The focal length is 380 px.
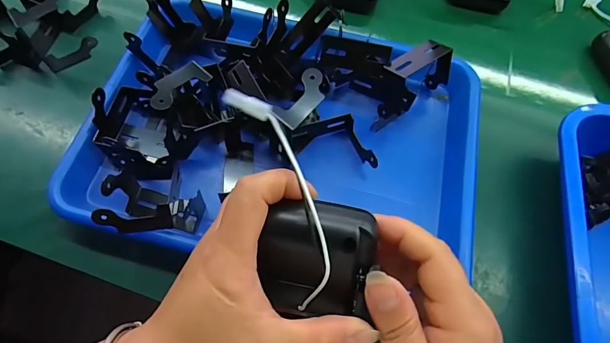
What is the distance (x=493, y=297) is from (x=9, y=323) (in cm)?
74.1

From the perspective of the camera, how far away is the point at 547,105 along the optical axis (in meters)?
0.40

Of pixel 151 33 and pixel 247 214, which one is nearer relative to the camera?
pixel 247 214

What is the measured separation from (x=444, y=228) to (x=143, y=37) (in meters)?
0.33

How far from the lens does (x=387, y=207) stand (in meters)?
0.35

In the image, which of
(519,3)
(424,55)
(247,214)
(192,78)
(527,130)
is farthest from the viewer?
(519,3)

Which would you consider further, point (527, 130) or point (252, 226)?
point (527, 130)

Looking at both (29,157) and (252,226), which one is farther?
(29,157)

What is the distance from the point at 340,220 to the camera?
192mm

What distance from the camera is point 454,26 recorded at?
0.47 m

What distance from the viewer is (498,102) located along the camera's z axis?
1.350 ft

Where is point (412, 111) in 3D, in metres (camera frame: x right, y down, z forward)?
(0.106, -0.060, 0.391)

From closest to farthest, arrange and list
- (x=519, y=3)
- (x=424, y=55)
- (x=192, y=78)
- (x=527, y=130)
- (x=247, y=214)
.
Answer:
1. (x=247, y=214)
2. (x=192, y=78)
3. (x=424, y=55)
4. (x=527, y=130)
5. (x=519, y=3)

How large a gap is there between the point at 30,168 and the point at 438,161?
363mm

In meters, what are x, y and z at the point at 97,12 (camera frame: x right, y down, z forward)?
(-0.225, -0.172, 0.402)

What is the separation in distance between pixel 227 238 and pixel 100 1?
1.248 feet

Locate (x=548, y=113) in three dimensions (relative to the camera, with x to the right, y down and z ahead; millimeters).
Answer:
(240, -57, 397)

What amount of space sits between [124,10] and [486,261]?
460mm

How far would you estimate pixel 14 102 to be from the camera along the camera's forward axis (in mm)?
349

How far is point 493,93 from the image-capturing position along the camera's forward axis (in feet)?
1.37

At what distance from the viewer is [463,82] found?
14.70 inches

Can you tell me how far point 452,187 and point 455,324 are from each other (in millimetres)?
184

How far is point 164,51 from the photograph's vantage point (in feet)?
1.25
